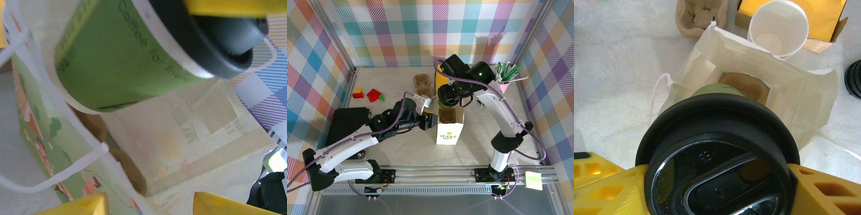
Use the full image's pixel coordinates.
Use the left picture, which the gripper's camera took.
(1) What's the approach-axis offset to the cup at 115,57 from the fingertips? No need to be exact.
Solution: About 3 centimeters
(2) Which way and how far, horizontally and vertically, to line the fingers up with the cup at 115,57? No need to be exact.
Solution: Left by 2 centimeters, up by 6 centimeters
